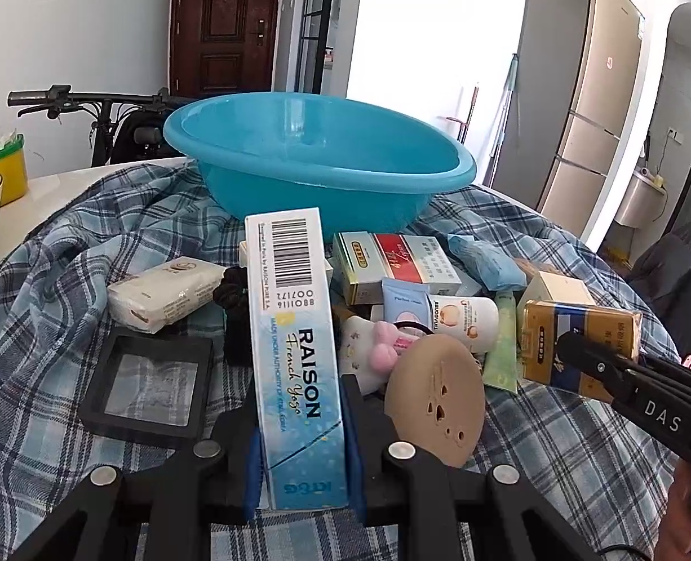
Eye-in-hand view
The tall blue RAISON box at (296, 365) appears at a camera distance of 8.7 cm.
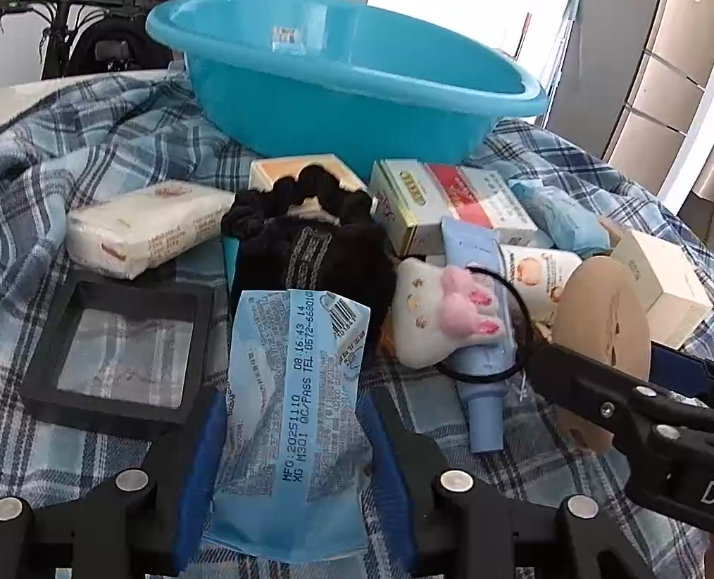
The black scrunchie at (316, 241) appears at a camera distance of 16.4 cm.
